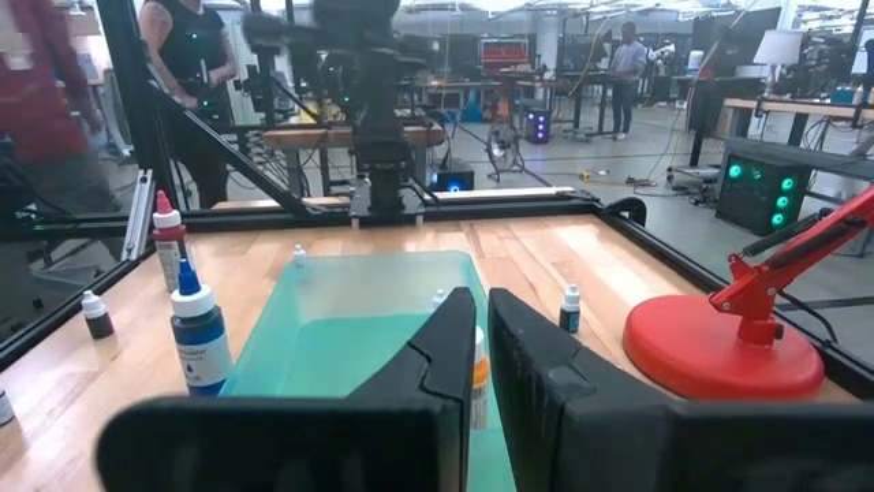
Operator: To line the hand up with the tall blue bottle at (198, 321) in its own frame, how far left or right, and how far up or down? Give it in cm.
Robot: Left by 16.3 centimeters, down by 8.7 centimeters.
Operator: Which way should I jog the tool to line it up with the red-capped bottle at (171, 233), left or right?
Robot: Left.
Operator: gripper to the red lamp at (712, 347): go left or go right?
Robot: Right.
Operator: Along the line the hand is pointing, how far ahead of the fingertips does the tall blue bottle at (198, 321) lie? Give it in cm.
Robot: 14.9 centimeters.
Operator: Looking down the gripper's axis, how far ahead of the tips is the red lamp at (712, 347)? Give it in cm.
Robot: 21.9 centimeters.
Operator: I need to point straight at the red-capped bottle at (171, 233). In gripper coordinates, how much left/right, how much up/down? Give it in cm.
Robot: Left by 23.8 centimeters, down by 6.5 centimeters.
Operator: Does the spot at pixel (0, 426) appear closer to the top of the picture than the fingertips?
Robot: No.
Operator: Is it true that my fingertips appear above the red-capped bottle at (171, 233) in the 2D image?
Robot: No.
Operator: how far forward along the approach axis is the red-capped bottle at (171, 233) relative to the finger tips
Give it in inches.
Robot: 10.2 inches.
